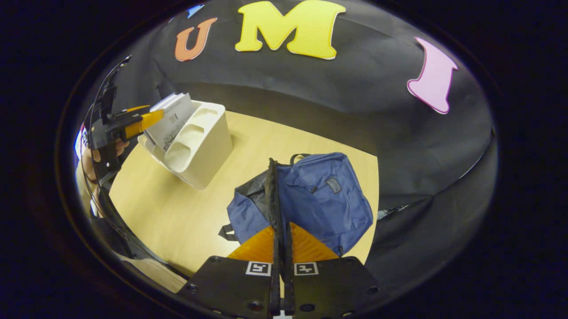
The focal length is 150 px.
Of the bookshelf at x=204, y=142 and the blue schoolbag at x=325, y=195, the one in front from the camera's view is the bookshelf.
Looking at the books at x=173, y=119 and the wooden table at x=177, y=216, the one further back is the wooden table.
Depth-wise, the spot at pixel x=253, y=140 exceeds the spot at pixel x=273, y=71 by 161 mm.
